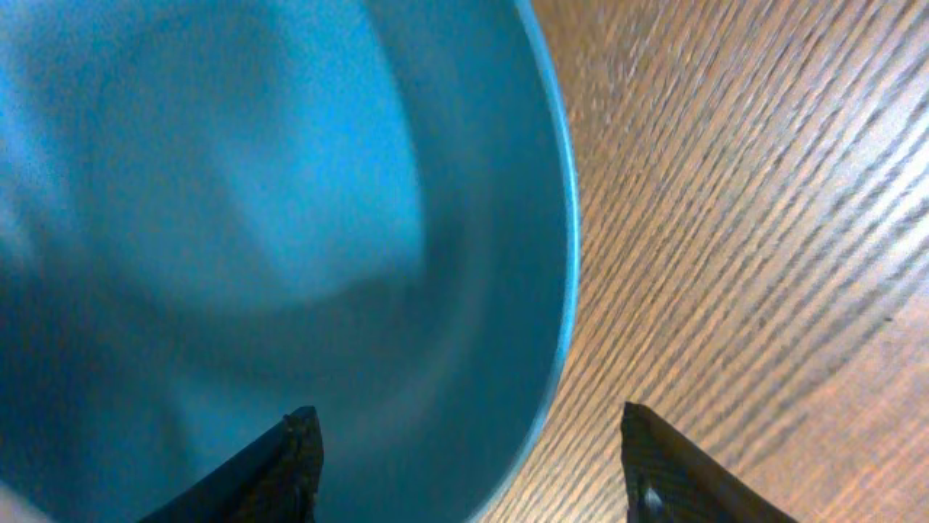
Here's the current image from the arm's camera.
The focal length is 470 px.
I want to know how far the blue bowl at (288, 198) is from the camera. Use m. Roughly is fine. 0.14 m
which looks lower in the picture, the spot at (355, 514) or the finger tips the spot at (355, 514)
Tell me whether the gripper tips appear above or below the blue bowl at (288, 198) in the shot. below
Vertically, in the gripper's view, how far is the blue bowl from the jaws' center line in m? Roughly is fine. 0.03 m up
